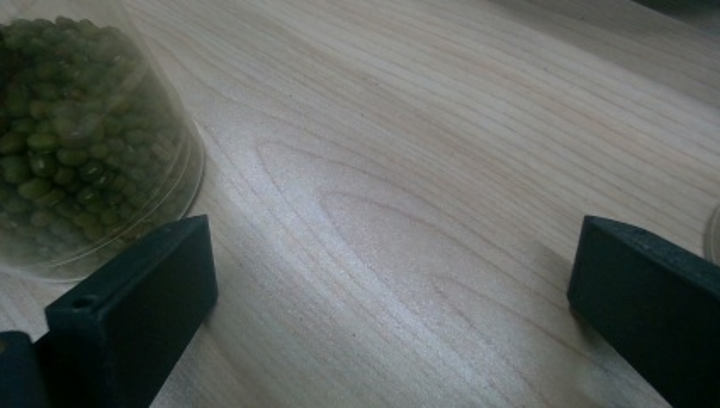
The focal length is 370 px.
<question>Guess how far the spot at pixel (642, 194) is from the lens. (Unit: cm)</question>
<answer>11.6</answer>
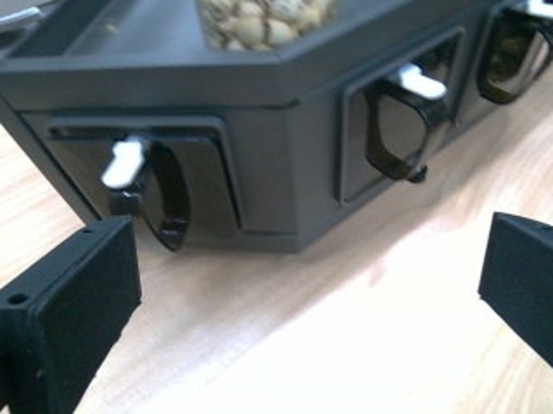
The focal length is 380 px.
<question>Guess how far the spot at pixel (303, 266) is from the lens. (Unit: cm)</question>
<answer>24.8</answer>
